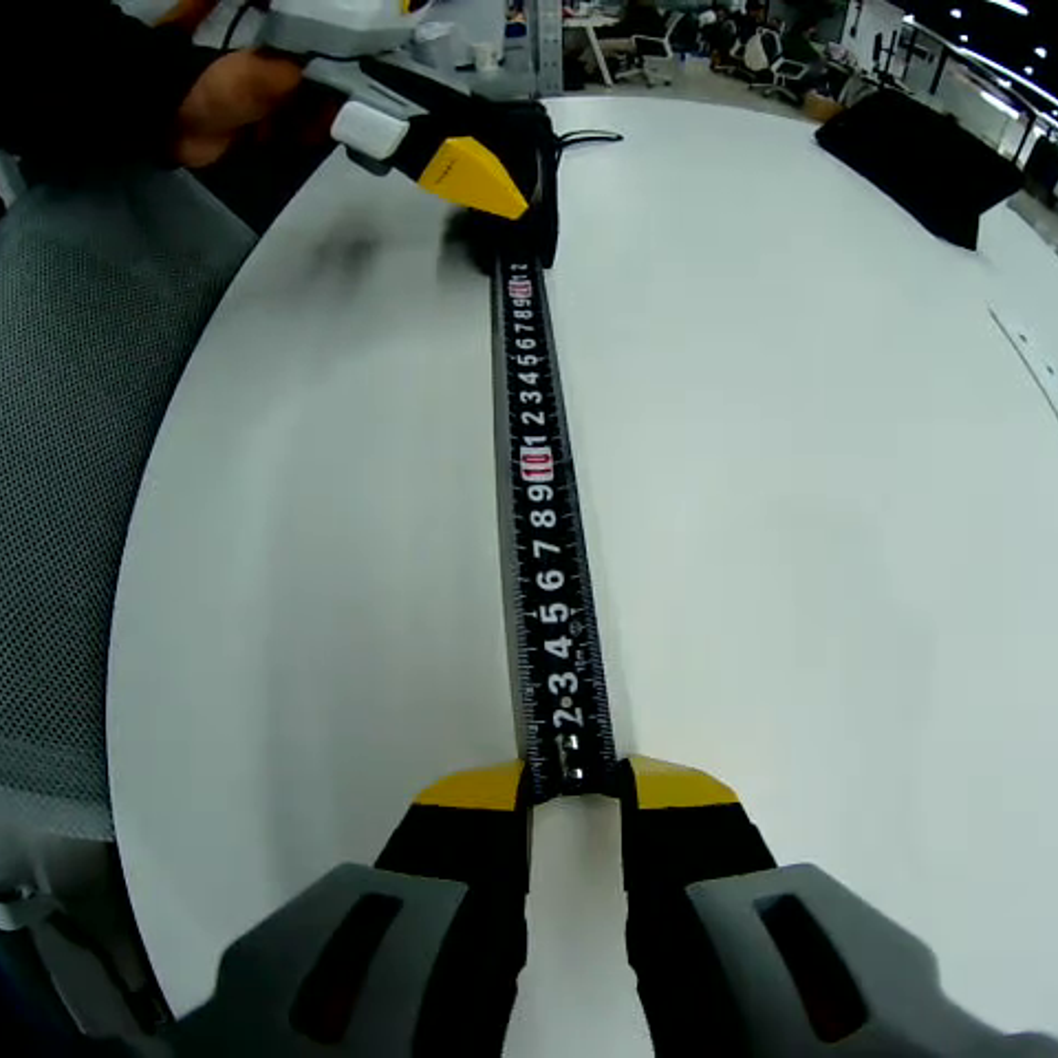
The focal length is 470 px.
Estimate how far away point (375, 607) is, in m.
0.15
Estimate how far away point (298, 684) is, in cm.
13.6
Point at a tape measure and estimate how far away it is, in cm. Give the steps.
Pixel: (552, 622)
Edge pixels: (502, 530), (581, 519)
Size in the image = sqrt((581 - 502)**2 + (530 - 519)**2) = 80 px
Physical size ~ 2.4 cm
Depth = focal length * physical size / size in the image = 470 * 2.4 / 80 = 14.1 cm
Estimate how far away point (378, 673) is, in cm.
13.7
